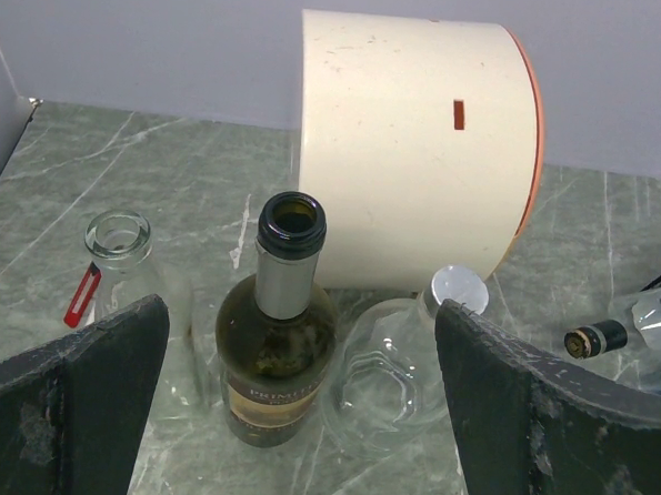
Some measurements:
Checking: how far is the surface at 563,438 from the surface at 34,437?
3.3 inches
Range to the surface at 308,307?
10.3 inches
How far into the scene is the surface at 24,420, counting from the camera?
3.0 inches
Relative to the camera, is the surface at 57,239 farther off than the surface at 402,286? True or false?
true
